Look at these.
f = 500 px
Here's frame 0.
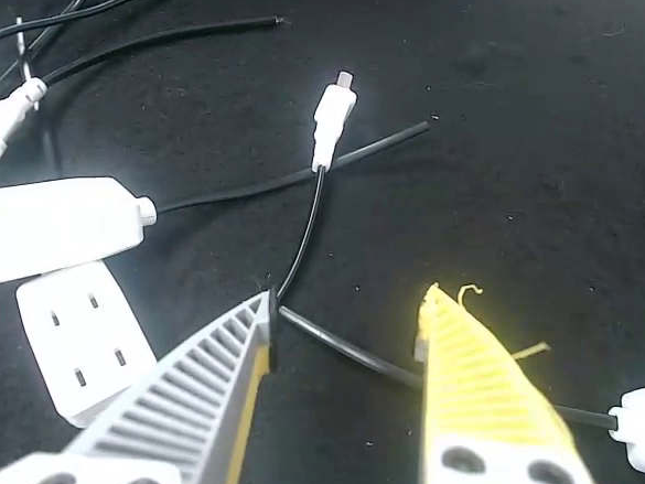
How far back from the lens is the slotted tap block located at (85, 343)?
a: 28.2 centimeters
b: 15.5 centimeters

b

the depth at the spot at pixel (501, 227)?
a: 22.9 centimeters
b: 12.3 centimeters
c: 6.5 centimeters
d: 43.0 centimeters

a

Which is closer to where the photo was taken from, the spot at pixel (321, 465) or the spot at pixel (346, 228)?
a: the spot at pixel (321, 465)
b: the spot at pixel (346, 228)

a

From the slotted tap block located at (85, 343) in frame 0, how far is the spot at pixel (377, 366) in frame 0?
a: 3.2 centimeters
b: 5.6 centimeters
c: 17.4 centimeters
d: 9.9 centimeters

d

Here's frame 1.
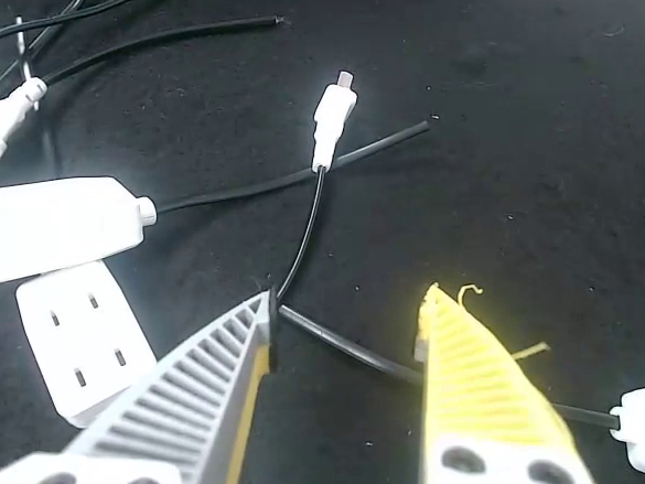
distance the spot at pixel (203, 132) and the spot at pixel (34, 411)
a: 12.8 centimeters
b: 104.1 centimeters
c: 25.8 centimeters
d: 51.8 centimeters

a

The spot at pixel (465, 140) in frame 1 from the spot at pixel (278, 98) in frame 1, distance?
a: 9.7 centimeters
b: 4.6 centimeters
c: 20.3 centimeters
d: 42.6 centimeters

a

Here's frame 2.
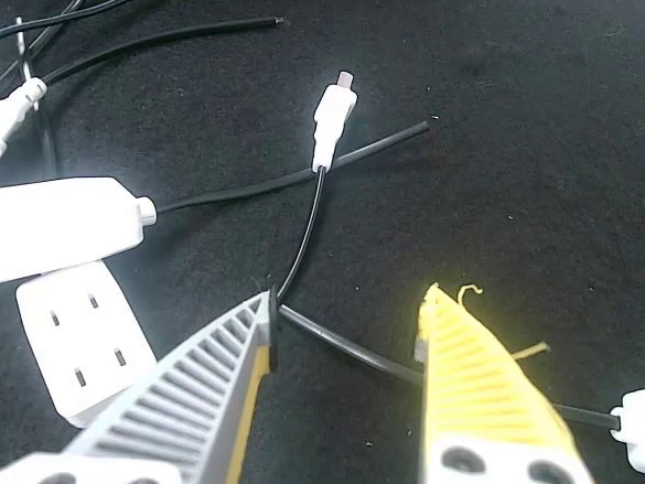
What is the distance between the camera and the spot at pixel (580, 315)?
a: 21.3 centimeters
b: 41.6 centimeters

a

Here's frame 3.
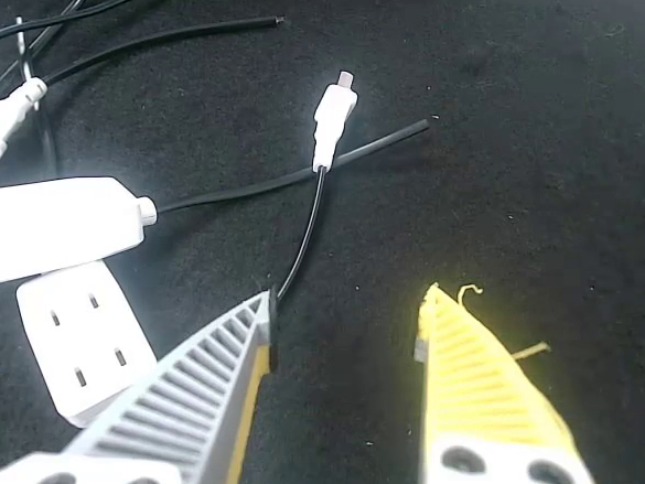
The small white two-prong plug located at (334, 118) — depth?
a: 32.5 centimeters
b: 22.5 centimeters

b

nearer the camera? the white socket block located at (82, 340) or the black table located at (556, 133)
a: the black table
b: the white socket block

b

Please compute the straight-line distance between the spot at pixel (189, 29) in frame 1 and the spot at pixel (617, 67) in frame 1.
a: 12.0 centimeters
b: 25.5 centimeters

b

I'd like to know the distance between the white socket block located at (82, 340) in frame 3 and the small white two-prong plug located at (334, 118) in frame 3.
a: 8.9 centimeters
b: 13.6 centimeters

b

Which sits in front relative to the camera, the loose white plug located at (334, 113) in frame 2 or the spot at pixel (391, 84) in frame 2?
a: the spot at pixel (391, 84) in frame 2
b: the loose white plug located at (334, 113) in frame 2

b

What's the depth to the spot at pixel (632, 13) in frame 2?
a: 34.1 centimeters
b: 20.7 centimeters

a

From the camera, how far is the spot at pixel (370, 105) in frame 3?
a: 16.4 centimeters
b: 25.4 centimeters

b

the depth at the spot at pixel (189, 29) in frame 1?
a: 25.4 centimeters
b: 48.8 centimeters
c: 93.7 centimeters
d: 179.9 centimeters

a

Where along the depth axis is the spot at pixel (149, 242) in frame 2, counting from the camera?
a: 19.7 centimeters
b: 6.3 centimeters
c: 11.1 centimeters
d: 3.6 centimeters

a

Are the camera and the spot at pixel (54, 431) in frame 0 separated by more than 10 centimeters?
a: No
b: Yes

b

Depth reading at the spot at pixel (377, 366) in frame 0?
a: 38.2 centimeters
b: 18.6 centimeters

b

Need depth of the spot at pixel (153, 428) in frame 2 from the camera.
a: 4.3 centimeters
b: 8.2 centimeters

b

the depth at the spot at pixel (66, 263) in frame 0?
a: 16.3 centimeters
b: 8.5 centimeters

a

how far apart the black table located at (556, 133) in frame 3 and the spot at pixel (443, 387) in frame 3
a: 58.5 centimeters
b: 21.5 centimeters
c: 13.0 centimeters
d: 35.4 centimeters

b

